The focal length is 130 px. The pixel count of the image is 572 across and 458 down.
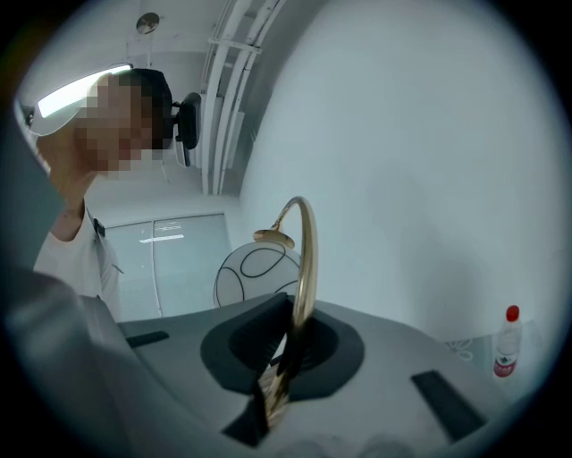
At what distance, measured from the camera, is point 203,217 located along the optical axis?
2009 mm

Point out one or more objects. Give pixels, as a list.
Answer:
- stem [307,260]
- globe [254,267]

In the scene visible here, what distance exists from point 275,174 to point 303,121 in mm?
489

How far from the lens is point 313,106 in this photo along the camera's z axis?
644 millimetres

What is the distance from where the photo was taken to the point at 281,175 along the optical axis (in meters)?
1.036

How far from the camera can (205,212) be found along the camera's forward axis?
6.695 feet

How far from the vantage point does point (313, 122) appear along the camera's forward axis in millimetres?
673

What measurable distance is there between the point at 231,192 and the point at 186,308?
1999mm

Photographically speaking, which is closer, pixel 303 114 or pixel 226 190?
pixel 303 114

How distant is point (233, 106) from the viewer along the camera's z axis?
1076 mm

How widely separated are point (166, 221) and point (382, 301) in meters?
2.624

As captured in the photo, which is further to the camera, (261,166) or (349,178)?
(261,166)

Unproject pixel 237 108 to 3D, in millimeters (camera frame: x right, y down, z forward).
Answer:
(-507, -1232, 1102)

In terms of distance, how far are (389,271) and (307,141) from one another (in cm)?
80.5

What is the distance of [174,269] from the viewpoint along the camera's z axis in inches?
60.27

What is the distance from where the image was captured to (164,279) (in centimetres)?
140.5

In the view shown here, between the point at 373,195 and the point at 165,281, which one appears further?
the point at 165,281

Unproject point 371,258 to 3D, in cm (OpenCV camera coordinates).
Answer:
(35.6, 13.4, 50.3)
